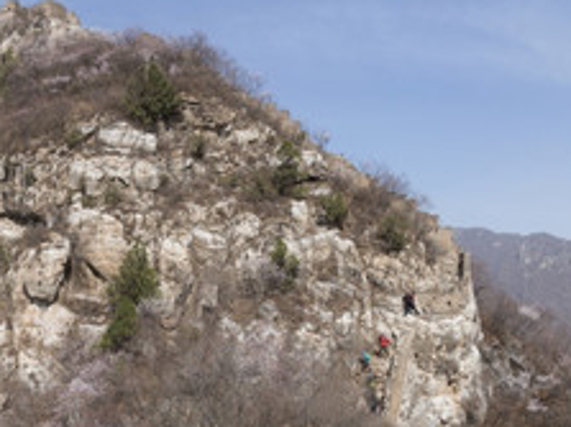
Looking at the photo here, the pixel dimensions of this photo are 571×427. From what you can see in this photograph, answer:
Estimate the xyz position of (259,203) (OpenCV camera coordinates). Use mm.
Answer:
(-832, -282, 25713)

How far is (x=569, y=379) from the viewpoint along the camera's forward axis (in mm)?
28602

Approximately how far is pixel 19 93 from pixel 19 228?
989 centimetres

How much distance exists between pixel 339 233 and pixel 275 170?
2.99 m

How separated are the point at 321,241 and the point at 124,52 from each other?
1471cm

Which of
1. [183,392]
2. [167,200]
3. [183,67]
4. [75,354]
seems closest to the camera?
[183,392]

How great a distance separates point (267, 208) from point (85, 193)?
563 centimetres

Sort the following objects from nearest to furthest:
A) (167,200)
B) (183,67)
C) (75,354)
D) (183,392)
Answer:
(183,392), (75,354), (167,200), (183,67)

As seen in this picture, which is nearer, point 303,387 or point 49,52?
point 303,387

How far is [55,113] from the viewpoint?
1130 inches

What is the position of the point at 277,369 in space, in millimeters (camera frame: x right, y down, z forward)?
(-200, 3610, 19140)

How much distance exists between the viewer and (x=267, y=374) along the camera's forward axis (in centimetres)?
1855

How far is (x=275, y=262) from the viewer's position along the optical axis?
937 inches

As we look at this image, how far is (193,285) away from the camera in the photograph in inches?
925

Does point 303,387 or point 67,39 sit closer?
point 303,387

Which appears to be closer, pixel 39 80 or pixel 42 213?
pixel 42 213

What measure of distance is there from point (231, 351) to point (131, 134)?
10249 mm

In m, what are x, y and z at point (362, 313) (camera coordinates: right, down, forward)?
(2.12, 2.84, 23.78)

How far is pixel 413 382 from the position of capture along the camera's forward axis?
24.0 m

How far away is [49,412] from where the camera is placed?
18.9 m

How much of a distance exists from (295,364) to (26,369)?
751 centimetres

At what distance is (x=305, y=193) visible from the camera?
87.5 ft

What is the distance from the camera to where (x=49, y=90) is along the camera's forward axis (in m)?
32.8
